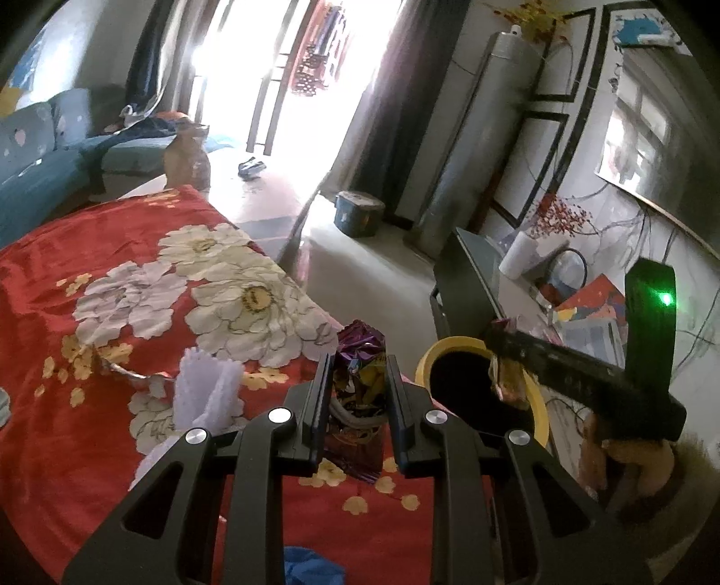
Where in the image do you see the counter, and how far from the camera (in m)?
(269, 189), 1.022 m

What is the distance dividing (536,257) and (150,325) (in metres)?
1.300

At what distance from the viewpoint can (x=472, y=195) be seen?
1672mm

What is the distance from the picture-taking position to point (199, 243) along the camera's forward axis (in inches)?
14.39

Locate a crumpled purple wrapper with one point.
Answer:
(360, 360)

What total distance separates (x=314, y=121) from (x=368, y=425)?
2.899 meters

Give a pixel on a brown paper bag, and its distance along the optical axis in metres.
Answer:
(187, 157), 0.710 metres

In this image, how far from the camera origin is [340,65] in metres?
1.972

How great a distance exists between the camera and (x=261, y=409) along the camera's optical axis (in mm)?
217

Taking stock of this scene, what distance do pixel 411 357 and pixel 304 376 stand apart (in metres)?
0.934

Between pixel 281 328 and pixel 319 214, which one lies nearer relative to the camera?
pixel 281 328

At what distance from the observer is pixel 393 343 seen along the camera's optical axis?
117.2 centimetres

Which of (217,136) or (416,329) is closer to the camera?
(416,329)

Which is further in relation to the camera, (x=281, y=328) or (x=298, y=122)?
(x=298, y=122)

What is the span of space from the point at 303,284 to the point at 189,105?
215.7cm

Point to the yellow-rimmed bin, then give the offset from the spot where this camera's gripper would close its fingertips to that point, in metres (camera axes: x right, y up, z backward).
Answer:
(539,406), offset (0.329, -0.168, -0.265)

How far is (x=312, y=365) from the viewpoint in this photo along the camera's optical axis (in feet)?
0.906

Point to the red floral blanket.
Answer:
[112, 270]

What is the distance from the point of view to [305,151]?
240.0 cm

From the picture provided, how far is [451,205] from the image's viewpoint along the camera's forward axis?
67.66 inches

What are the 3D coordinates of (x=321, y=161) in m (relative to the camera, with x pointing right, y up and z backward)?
(-0.347, 1.243, -2.352)

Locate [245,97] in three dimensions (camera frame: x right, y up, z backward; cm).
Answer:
(-97.6, 171.0, -179.1)

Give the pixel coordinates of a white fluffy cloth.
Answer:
(207, 391)
